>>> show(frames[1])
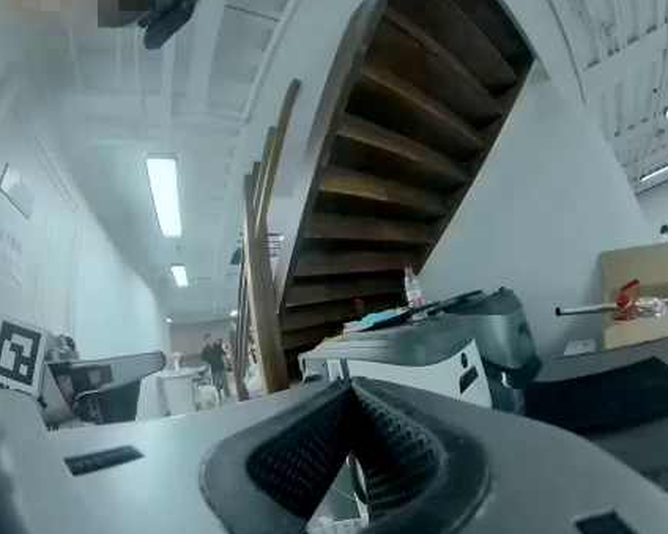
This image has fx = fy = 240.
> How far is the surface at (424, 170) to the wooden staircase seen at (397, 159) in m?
0.26
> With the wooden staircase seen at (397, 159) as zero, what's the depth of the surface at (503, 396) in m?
-0.29
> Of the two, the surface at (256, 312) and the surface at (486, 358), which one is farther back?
surface at (256, 312)
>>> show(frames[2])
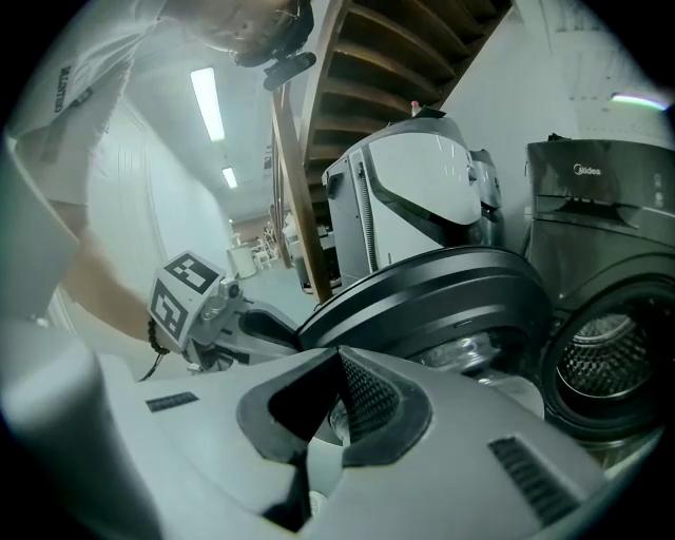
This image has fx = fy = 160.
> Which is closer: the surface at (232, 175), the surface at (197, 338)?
surface at (197, 338)
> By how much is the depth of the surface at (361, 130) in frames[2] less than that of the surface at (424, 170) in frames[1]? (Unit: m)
0.29
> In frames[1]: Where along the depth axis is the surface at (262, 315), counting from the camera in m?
1.51
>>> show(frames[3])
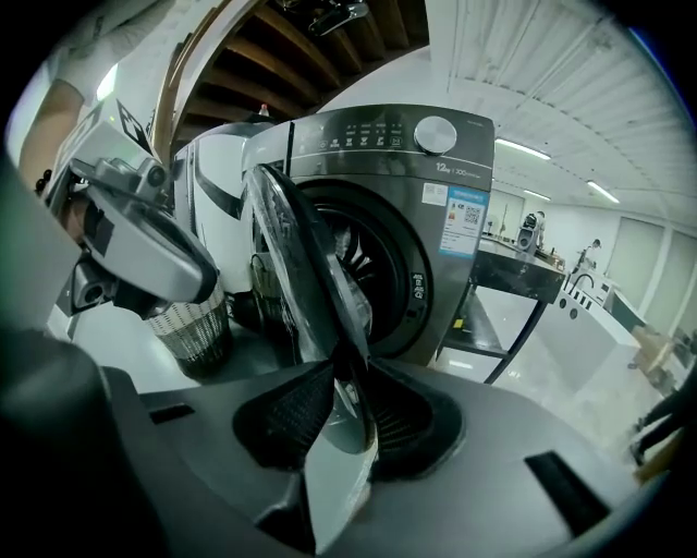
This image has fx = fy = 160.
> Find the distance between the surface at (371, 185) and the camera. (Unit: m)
0.26
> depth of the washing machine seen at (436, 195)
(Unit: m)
0.23
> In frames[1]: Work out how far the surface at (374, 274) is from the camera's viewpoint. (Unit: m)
2.01
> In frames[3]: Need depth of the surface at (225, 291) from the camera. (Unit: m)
0.73
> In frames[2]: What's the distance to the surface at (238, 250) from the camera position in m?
3.06
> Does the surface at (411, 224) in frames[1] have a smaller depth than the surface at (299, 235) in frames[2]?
no
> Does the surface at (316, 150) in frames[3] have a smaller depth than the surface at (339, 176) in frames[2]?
yes
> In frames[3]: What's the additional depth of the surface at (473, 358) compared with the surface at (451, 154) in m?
0.53
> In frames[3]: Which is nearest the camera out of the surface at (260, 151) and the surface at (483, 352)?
surface at (260, 151)
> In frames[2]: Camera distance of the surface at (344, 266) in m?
0.88
